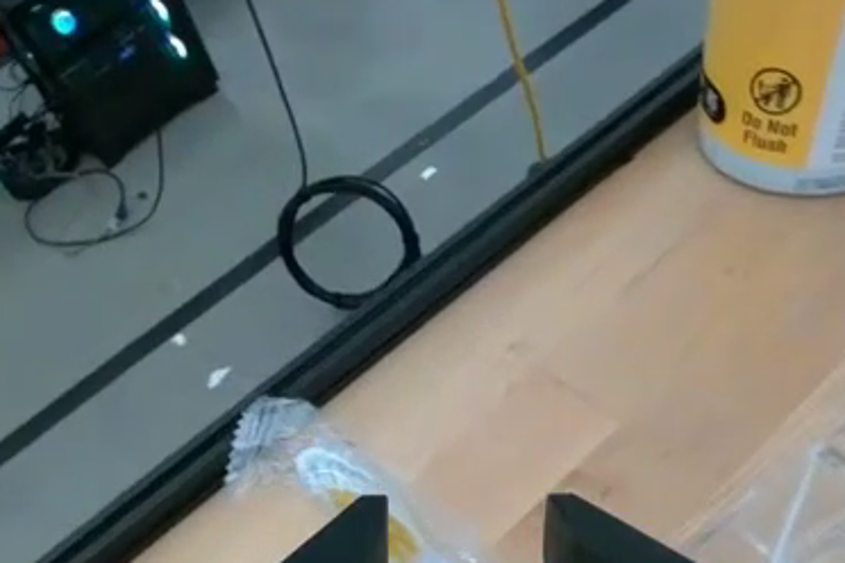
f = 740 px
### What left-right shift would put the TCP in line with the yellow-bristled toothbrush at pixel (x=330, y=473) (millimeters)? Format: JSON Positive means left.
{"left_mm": 40}

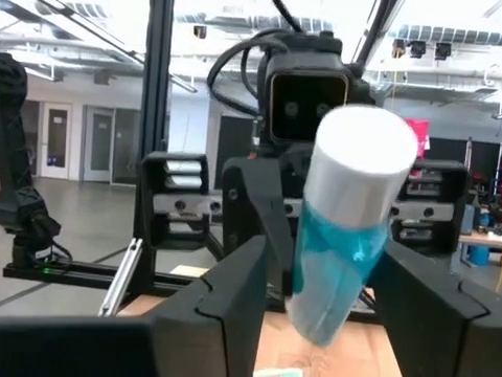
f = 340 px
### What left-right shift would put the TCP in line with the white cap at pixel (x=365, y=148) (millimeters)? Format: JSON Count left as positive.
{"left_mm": -7}

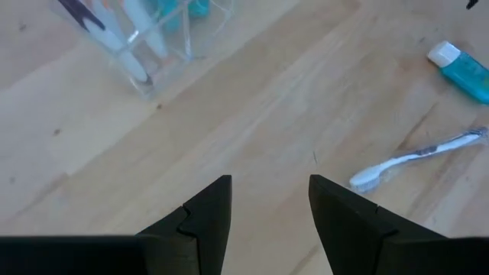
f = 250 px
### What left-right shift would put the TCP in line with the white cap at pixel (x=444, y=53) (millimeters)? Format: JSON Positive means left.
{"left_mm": -211}

